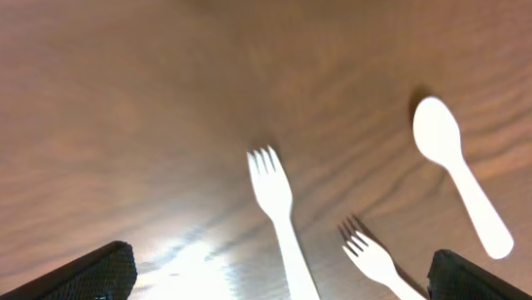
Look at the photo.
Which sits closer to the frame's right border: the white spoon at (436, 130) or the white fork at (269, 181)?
the white spoon

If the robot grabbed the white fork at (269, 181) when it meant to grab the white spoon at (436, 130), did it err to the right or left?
left

